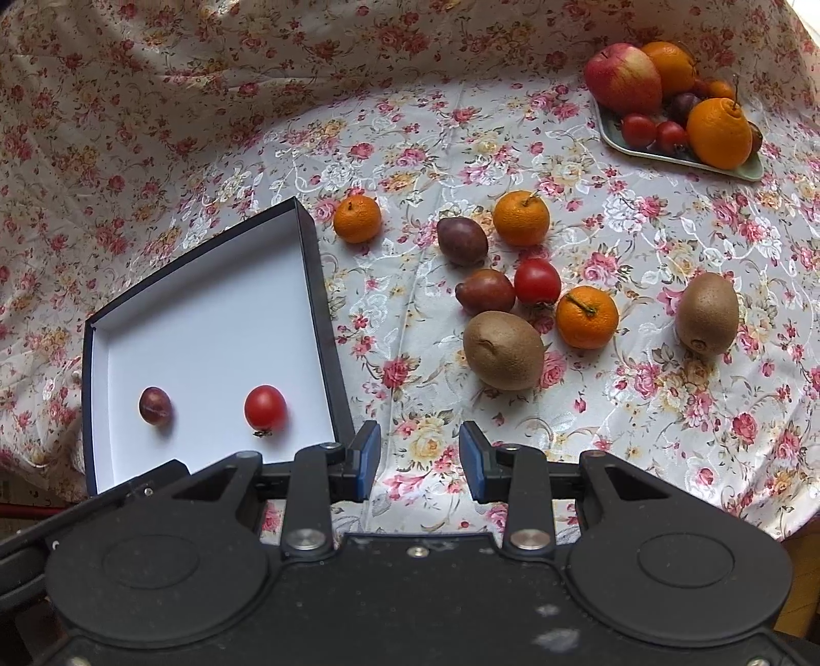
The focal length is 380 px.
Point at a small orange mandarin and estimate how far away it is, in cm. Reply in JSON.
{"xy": [357, 219], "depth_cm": 29.6}
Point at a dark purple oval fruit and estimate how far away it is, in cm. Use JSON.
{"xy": [462, 241], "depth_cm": 26.8}
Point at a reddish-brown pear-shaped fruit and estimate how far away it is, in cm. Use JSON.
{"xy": [485, 292], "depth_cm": 25.1}
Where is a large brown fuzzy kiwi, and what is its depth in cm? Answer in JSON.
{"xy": [504, 350], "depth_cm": 21.5}
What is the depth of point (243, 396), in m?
0.298
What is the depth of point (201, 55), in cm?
31.5
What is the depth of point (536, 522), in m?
0.060
